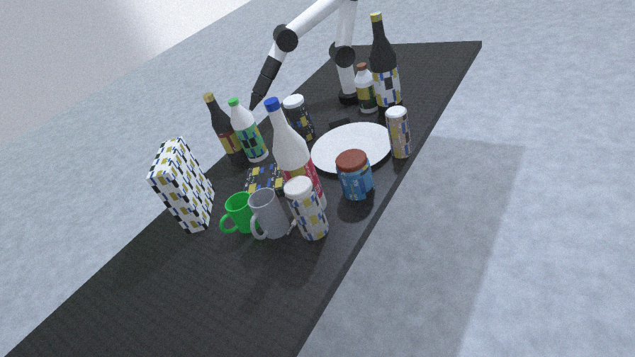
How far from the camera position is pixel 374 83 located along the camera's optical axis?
3.430 feet

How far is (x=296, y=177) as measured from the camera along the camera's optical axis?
746mm

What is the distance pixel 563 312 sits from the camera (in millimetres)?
1164

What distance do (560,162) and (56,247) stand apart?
9.427 ft

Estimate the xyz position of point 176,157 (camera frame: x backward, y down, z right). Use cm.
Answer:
(-86.5, -5.1, -34.4)

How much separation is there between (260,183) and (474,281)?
0.902 meters

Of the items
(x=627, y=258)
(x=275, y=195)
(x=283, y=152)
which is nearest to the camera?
(x=283, y=152)

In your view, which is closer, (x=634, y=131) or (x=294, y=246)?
(x=294, y=246)

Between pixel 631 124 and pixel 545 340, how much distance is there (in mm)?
1256

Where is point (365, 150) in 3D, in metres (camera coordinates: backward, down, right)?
(-0.993, -0.079, 0.134)

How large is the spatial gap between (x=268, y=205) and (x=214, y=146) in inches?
79.70

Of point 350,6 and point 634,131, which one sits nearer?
point 350,6

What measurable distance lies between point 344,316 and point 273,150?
2.840 ft

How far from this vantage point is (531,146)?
177.5 centimetres

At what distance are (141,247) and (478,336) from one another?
3.566 feet

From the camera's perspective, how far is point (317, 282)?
710 millimetres

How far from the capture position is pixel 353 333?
129.9cm

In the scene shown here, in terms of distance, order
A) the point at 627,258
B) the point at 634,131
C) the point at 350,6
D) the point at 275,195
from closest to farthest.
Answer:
1. the point at 275,195
2. the point at 350,6
3. the point at 627,258
4. the point at 634,131

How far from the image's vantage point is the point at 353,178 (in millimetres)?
803

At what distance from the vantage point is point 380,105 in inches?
42.40

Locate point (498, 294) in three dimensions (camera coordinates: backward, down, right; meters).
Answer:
(-1.265, 0.415, 0.648)

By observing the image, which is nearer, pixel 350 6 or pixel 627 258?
pixel 350 6

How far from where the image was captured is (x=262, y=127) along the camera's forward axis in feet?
4.144
